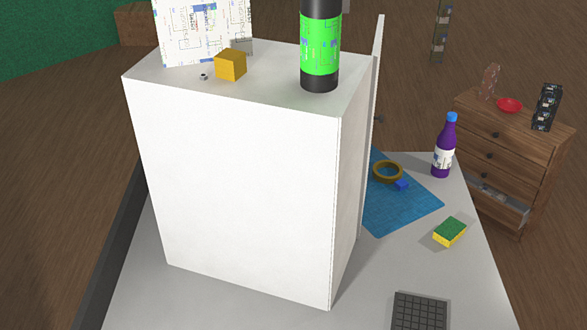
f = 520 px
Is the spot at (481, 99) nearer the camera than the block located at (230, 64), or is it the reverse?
The block located at (230, 64)

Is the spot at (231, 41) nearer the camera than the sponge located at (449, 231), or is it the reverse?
The spot at (231, 41)

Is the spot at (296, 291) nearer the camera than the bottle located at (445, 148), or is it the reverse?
The spot at (296, 291)

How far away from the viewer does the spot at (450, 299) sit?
1.33 m

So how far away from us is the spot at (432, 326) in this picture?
1.25 m

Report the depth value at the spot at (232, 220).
1.22 m

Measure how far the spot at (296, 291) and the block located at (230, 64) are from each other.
0.60 m

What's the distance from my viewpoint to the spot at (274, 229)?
1.18 m

